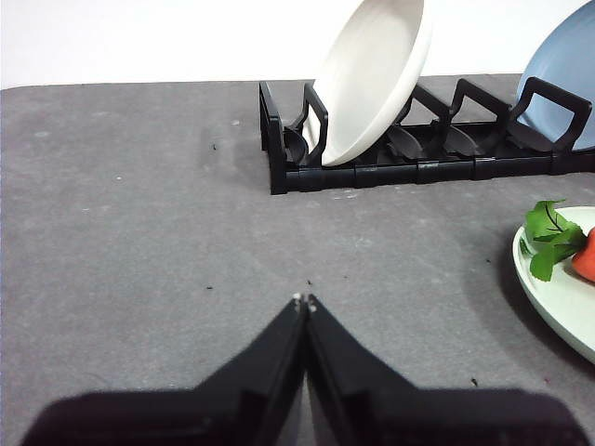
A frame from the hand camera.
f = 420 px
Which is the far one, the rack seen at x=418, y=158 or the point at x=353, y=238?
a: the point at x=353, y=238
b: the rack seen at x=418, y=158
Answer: b
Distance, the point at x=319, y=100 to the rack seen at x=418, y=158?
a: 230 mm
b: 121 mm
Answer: b
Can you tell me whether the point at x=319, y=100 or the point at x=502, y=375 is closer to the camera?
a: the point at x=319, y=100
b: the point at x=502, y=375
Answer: b
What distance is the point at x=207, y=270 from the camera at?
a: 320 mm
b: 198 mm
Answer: a
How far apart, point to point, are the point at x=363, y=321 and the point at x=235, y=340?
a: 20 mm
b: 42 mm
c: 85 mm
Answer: c
